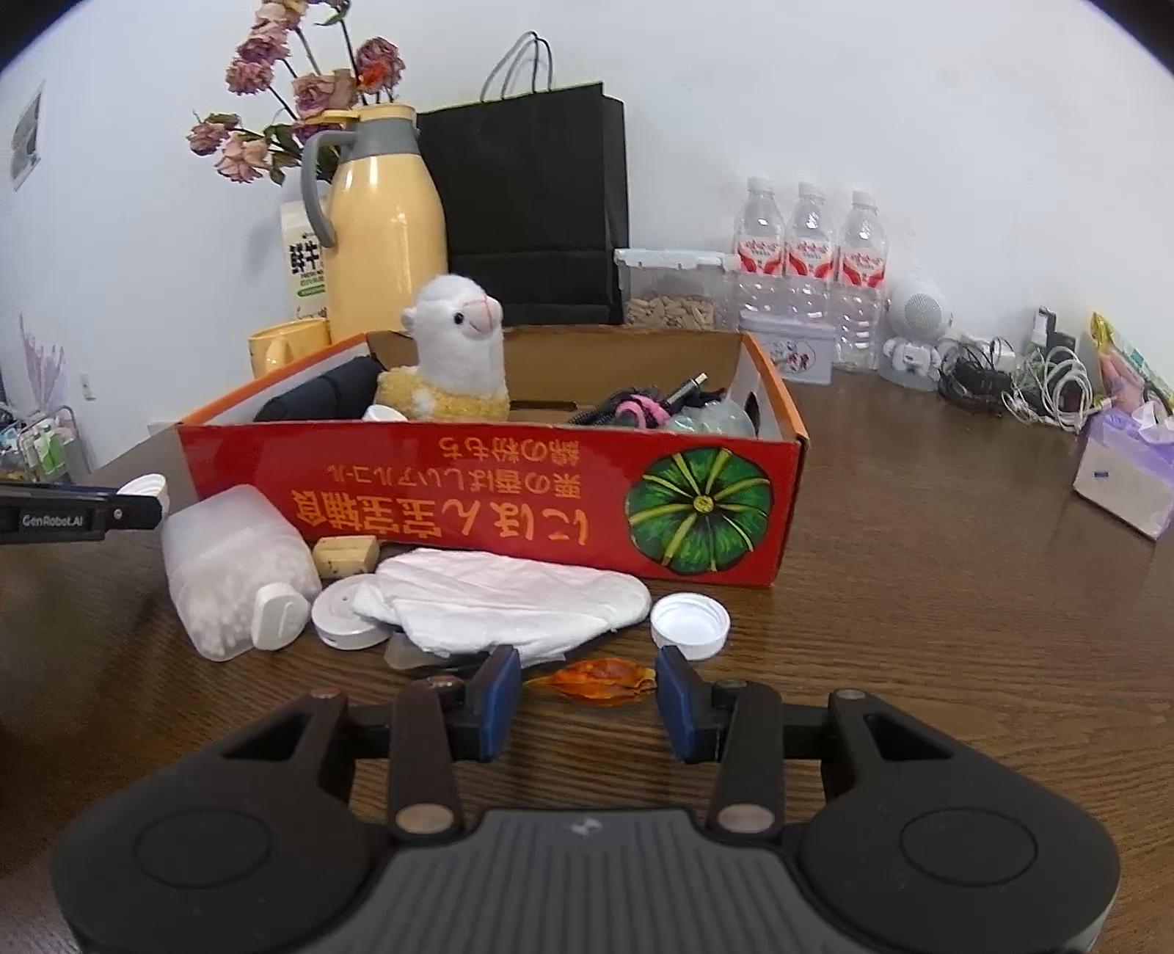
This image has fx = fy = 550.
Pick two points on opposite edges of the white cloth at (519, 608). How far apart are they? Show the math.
Actual size: about 11.2 cm
Opposite edges: (353, 595), (641, 619)
Apparent size = sqrt((641 - 353)^2 + (619 - 595)^2) = 289 px
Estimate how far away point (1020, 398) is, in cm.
50.0
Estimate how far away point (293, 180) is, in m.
0.670
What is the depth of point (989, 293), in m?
0.515
